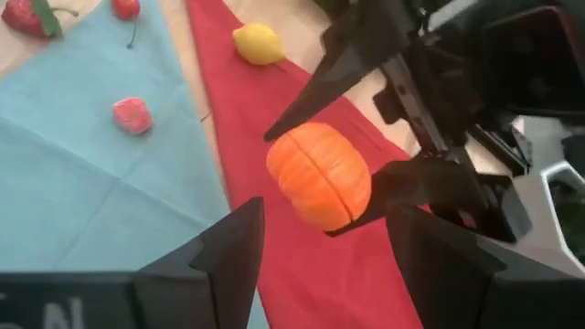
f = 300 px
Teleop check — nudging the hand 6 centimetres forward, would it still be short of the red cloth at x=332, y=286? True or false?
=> true
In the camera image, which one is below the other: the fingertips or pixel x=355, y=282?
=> pixel x=355, y=282
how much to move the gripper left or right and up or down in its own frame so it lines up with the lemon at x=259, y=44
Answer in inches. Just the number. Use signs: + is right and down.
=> [-1.8, -2.5]
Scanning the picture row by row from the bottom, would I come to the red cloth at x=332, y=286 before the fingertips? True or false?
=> true
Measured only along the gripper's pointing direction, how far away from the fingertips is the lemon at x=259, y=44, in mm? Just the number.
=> 250
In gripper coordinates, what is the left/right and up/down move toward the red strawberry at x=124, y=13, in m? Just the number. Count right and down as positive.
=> [-0.172, -0.091]
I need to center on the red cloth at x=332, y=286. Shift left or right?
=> right
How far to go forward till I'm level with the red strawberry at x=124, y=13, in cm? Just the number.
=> 22.0
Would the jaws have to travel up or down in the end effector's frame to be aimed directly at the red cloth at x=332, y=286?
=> down
